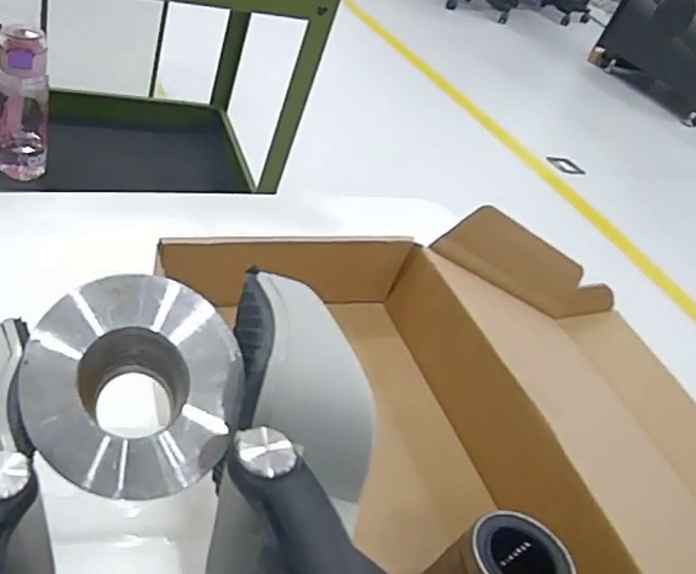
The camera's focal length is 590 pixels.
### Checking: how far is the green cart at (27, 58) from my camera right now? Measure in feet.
2.4 ft

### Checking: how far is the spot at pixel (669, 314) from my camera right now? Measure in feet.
6.5 ft

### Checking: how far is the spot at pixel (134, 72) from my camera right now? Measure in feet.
6.3 ft

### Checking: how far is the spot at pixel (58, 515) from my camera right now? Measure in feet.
0.9 ft

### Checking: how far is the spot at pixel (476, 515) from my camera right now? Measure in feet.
1.3 ft

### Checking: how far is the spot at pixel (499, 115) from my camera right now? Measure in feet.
9.4 ft

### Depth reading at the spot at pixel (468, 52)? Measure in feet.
11.4 ft

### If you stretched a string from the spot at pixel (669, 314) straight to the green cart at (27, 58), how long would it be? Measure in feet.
6.1 ft

